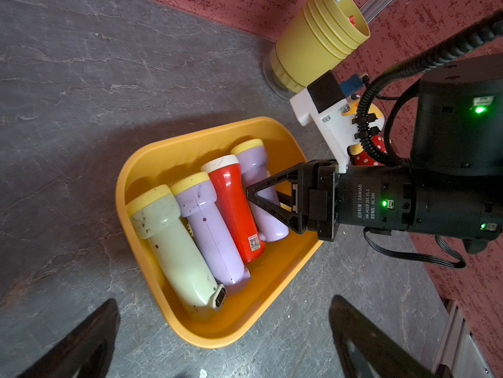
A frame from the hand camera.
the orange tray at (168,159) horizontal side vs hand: Left
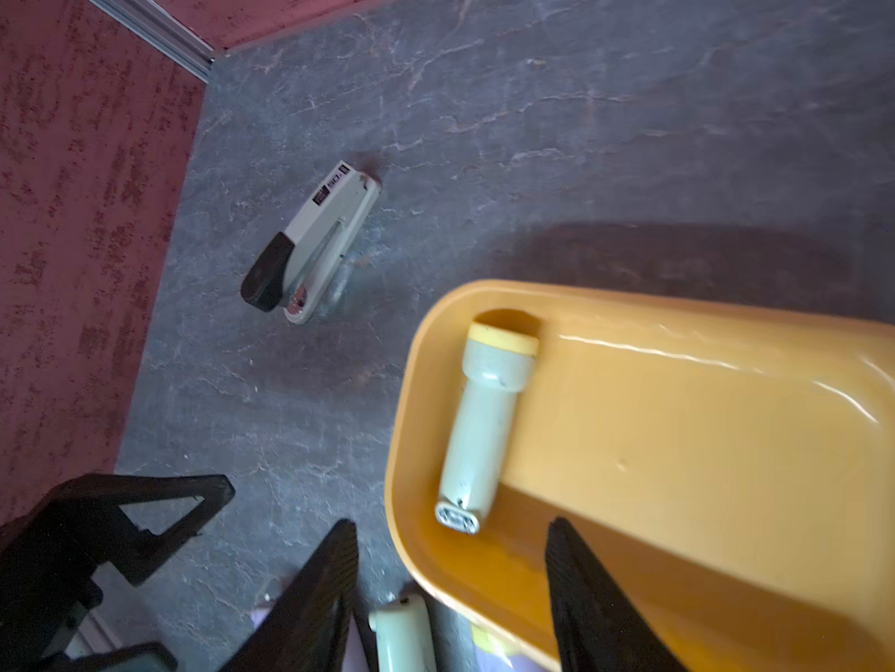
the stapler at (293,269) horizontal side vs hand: Left
